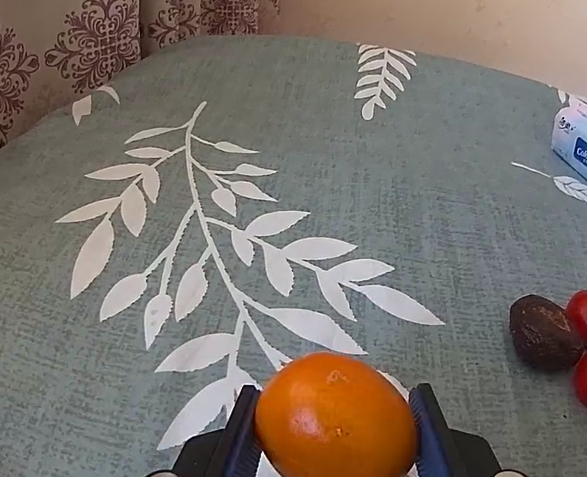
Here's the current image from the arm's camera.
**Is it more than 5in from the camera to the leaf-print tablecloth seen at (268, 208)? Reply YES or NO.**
YES

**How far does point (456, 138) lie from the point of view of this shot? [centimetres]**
36.8cm.

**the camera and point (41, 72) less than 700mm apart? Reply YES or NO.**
YES

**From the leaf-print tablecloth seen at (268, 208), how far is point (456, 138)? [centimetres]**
My estimate is 19.8cm.

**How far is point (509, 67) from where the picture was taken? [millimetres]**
I'd estimate 1007mm.

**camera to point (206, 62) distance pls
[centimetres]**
I'd say 45.4cm.

